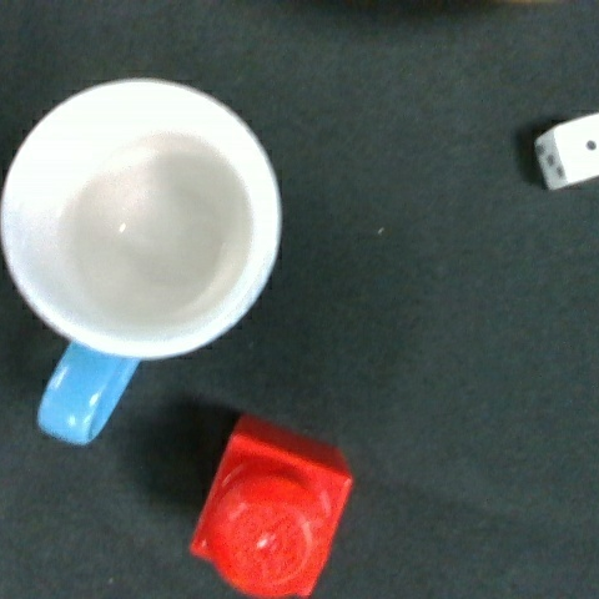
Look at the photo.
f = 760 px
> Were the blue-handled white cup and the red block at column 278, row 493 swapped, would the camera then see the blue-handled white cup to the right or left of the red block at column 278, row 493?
right
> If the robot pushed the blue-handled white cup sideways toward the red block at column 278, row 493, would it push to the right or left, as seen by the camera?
right
